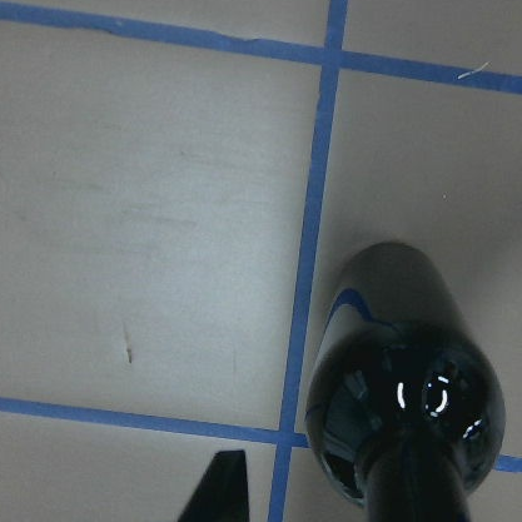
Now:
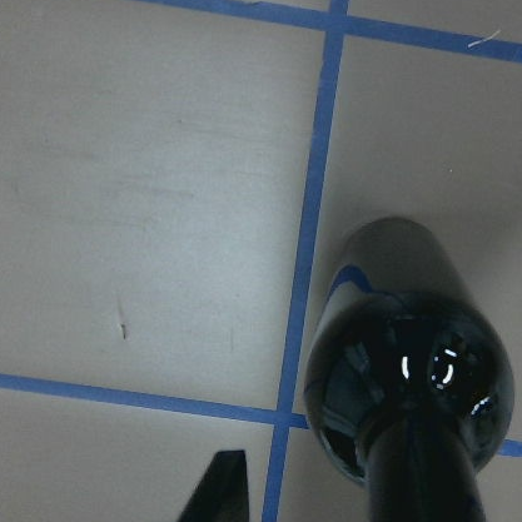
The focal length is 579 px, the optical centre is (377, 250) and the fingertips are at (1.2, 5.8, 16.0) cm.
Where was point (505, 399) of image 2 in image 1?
[496, 422]
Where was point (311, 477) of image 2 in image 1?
[312, 495]
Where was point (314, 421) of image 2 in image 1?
[315, 446]
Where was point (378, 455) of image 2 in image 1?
[376, 478]
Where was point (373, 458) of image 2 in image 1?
[371, 481]
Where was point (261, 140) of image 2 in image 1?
[261, 170]
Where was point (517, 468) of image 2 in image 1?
[513, 483]
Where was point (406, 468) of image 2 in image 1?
[403, 492]
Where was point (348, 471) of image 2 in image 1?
[348, 493]
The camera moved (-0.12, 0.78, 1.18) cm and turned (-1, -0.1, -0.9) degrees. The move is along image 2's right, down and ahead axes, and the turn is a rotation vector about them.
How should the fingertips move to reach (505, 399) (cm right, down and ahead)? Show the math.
Match in image 1: (496, 422)
Lens distortion: small
Without the rotation = (496, 422) rotated by (1, 0.1, 0.9) degrees = (494, 413)
Shift in y = 413 - 399 = 14 px
Pixels from centre = 413 - 250 = 163 px
Depth = (focal length * move down - pixels from centre * move ahead) / shift = (579 * 0.78 - 163 * 1.18) / 14 = (451.62 - 192.34) / 14 = 259.28 / 14 = 18.5 cm
Right of the camera = (x - centre x) * depth / focal length = (505 - 377) * 18.5 / 579 = 4.1 cm
Down from the camera = (y - centre y) * depth / focal length = (399 - 250) * 18.5 / 579 = 4.8 cm
Offset = (right, down, depth) - fingertips = (4.1, 4.8, 18.5) - (1.2, 5.8, 16.0) = (2.9, -1.0, 2.5) cm
Between the fingers? no
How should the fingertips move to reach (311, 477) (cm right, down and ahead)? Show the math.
Match in image 1: (312, 495)
Lens distortion: small
Without the rotation = (312, 495) rotated by (1, 0.1, 0.9) degrees = (310, 482)
Shift in y = 482 - 477 = 5 px, too small to triangulate
Estimated depth: about 37.8 cm
Right of the camera = (x - centre x) * depth / focal length = (311 - 377) * 37.8 / 579 = -4.3 cm
Down from the camera = (y - centre y) * depth / focal length = (477 - 250) * 37.8 / 579 = 14.8 cm
Offset = (right, down, depth) - fingertips = (-4.3, 14.8, 37.8) - (1.2, 5.8, 16.0) = (-5.5, 9.0, 21.8) cm
Between the fingers? no
